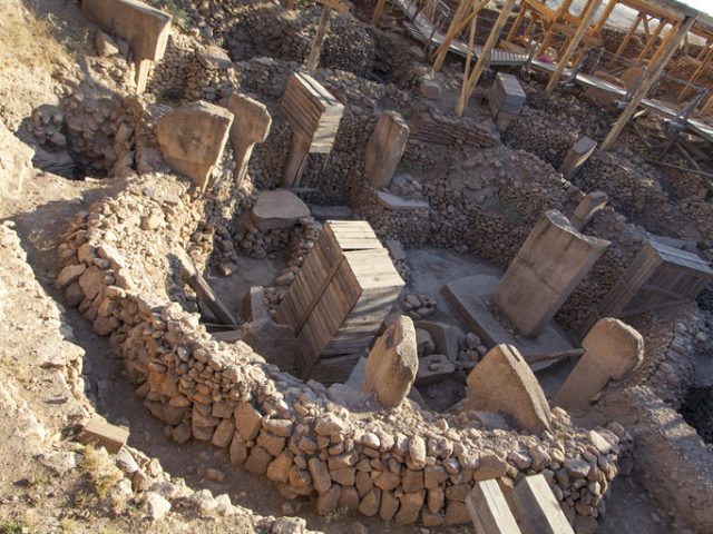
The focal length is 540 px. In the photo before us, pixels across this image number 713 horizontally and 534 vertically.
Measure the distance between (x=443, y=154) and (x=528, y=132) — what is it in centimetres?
279

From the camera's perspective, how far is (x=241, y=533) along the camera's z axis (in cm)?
362

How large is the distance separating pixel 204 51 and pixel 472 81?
5.70 meters

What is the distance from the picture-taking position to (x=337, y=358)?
260 inches

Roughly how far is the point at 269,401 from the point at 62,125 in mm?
5666

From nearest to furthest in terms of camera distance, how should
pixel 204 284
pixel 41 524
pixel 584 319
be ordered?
pixel 41 524 < pixel 204 284 < pixel 584 319

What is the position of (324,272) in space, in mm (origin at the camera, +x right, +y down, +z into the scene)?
(-388, 61, 6629)

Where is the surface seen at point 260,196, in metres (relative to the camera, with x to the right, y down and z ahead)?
(-1.71, -1.26, 9.63)

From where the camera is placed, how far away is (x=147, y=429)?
16.0 feet

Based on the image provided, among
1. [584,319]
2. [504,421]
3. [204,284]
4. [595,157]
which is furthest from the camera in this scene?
[595,157]

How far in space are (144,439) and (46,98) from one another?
5.45 m

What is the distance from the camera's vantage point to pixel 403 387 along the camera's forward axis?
510cm

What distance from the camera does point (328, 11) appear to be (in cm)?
1057

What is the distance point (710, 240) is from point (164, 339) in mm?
11613

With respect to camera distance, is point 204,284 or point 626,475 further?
point 204,284

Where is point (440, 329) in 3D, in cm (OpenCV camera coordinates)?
(132, 99, 853)

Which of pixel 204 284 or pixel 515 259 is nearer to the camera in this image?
pixel 204 284

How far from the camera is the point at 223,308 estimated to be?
23.5 feet

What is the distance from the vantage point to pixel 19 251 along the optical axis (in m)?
5.07

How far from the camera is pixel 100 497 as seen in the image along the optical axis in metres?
3.34

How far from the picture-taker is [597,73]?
50.7 ft

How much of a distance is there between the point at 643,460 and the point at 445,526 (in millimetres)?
2659

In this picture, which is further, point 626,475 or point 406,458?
point 626,475
